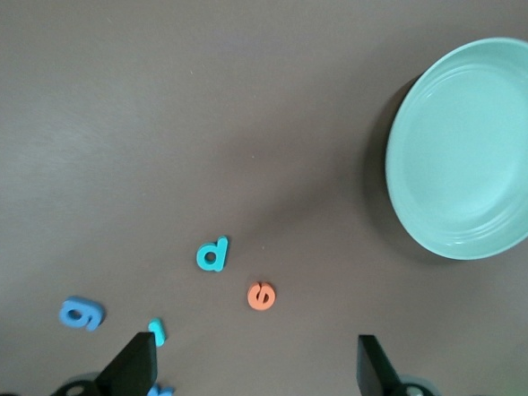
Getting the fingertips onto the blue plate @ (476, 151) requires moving 20.1 cm right, 10.2 cm up and 18.2 cm forward.
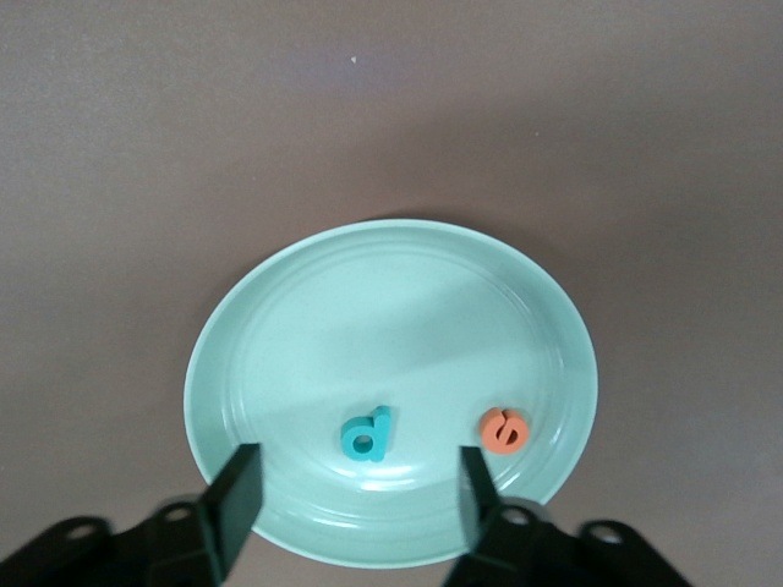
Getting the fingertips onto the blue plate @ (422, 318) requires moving 2.5 cm right, 4.0 cm up and 7.6 cm forward.
